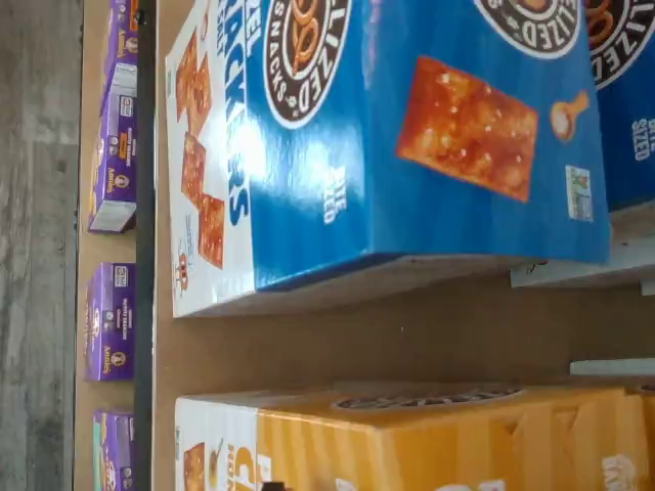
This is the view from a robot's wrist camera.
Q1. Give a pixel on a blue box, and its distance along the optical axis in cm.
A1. x=409, y=134, 13.5 cm

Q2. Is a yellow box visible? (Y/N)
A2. Y.

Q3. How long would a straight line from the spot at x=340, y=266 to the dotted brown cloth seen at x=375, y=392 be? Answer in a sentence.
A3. This image doesn't seem to have a dotted brown cloth in it.

